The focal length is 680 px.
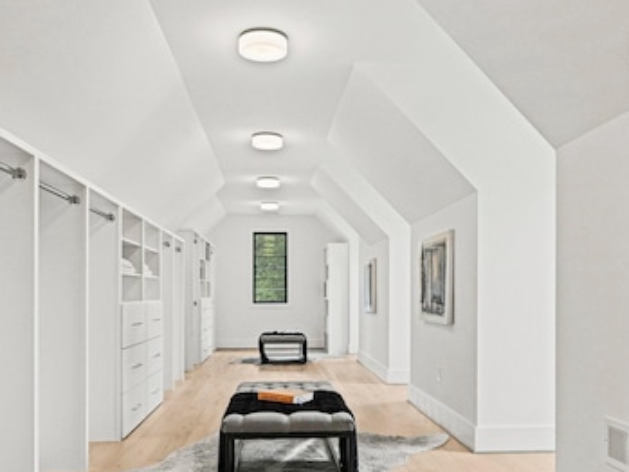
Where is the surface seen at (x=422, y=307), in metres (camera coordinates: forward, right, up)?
(6.39, 1.02, -0.68)

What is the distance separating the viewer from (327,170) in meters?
8.22

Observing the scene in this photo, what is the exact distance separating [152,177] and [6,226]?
3.27m

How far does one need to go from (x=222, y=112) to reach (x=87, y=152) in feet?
4.47

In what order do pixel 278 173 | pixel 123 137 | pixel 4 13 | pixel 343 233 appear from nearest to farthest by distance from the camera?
pixel 4 13, pixel 123 137, pixel 278 173, pixel 343 233

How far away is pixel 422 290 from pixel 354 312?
537 centimetres

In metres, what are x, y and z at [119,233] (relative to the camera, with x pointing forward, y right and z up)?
(5.06, -1.43, 0.01)

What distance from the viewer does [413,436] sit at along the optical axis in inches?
203

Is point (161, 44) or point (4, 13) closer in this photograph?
point (4, 13)

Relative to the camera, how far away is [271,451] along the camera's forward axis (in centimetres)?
454

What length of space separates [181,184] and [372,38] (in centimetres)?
408

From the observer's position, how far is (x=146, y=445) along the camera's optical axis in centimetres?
487

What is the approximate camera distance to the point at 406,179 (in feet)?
19.2

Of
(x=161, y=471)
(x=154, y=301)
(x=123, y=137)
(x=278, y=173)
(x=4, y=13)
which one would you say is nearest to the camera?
(x=4, y=13)

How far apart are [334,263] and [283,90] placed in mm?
6764

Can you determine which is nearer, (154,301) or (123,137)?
(123,137)

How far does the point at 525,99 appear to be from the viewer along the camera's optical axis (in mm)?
3397

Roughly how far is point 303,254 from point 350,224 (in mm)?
3380

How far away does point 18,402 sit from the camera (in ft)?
10.7

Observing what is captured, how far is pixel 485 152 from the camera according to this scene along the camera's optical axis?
15.6 ft

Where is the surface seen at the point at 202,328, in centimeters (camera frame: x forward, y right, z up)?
(1060, -174, -146)

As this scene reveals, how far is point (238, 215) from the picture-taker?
528 inches

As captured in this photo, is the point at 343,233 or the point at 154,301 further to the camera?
the point at 343,233
